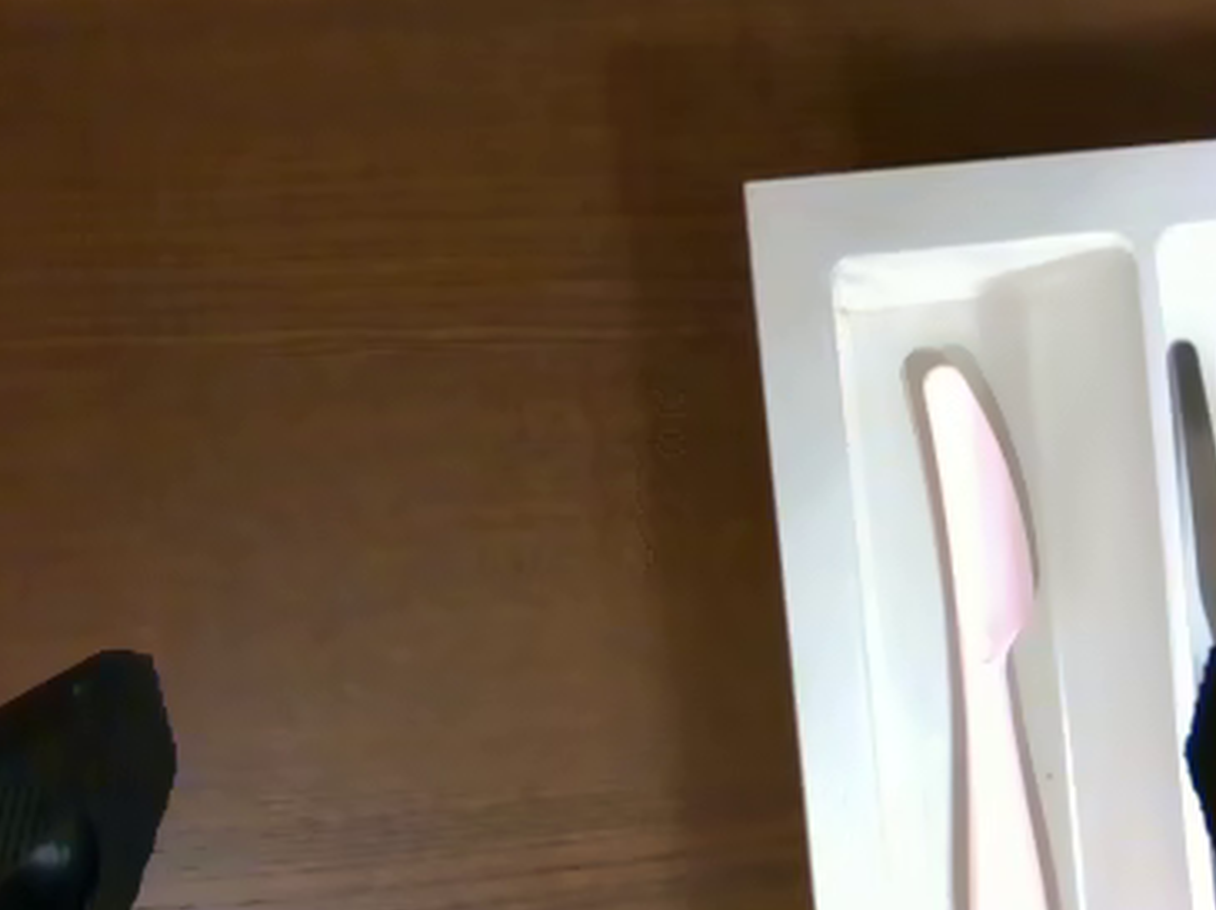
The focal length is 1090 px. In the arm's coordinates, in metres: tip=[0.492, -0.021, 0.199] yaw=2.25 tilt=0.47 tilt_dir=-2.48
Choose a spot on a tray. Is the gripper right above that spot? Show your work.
Tray: at (794, 488)
Spot straight below the gripper: (676, 458)
Error right in the image ≈ 0.028 m
Error up in the image ≈ -0.002 m
Image right, in the arm's axes = (cos(yaw), sin(yaw)) = (cos(2.25), sin(2.25)) = (-0.628, 0.778)
Image up, in the arm's axes = (-sin(yaw), cos(yaw)) = (-0.778, -0.628)
Move = error right · image right + error up · image up = 0.028 · (-0.628, 0.778) + (-0.002) · (-0.778, -0.628) = (-0.016, 0.023) m
Target = tip + move = (0.492, -0.021) + (-0.016, 0.023) = (0.476, 0.002) m
Length of the move = √((-0.016)² + 0.023²) = 0.028 m
Lined up (within 0.02 m)? 0.028 ≥ 0.02, so no
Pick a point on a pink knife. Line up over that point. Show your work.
Pink knife: at (984, 591)
Spot straight below the gripper: (676, 458)
Error right in the image ≈ 0.087 m
Error up in the image ≈ -0.037 m
Image right, in the arm's axes = (cos(yaw), sin(yaw)) = (cos(2.25), sin(2.25)) = (-0.628, 0.778)
Image up, in the arm's axes = (-sin(yaw), cos(yaw)) = (-0.778, -0.628)
Move = error right · image right + error up · image up = 0.087 · (-0.628, 0.778) + (-0.037) · (-0.778, -0.628) = (-0.026, 0.091) m
Target = tip + move = (0.492, -0.021) + (-0.026, 0.091) = (0.466, 0.070) m
Length of the move = √((-0.026)² + 0.091²) = 0.095 m
Lined up to begin with (within 0.02 m)? 0.095 ≥ 0.02, so no
